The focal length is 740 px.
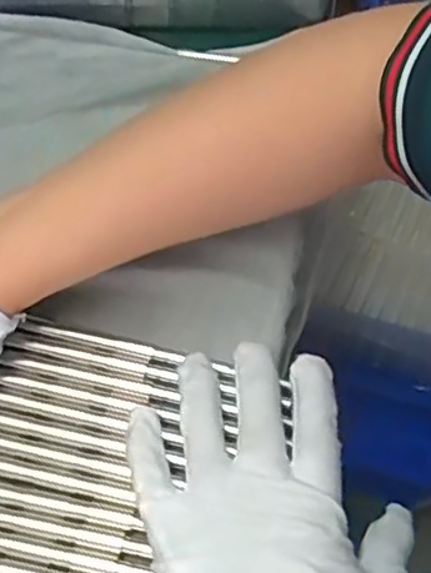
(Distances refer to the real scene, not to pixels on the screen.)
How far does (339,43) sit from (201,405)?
164 mm

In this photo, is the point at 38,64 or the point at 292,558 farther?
the point at 38,64

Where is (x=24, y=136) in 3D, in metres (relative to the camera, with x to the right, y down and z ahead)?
(-0.114, -0.089, 0.431)

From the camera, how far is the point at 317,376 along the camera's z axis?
33.9 cm

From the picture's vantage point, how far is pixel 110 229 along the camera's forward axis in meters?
0.33

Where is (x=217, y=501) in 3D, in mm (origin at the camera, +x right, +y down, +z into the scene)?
(1, 84, 290)

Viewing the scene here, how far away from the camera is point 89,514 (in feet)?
1.02

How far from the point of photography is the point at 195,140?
32.0 centimetres

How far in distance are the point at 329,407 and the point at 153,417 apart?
7.8 centimetres

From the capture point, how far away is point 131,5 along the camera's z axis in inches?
18.39

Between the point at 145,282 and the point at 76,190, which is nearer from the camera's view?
the point at 76,190

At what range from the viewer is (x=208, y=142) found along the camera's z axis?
1.053 ft

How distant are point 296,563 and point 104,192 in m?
0.17

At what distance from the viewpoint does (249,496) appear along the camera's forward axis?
291 millimetres

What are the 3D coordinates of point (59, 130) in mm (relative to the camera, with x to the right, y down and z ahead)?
(-93, -93, 433)

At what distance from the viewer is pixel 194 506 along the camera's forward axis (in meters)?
0.29

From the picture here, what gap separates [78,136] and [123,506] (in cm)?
22.1

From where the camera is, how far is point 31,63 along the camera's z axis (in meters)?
0.46

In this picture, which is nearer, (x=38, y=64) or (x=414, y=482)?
(x=38, y=64)

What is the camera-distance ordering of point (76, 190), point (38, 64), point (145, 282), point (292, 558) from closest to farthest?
1. point (292, 558)
2. point (76, 190)
3. point (145, 282)
4. point (38, 64)

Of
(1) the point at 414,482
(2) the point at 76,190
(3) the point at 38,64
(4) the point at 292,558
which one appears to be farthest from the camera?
(1) the point at 414,482

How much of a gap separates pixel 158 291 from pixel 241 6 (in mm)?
206

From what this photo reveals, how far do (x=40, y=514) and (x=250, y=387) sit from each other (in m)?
0.11
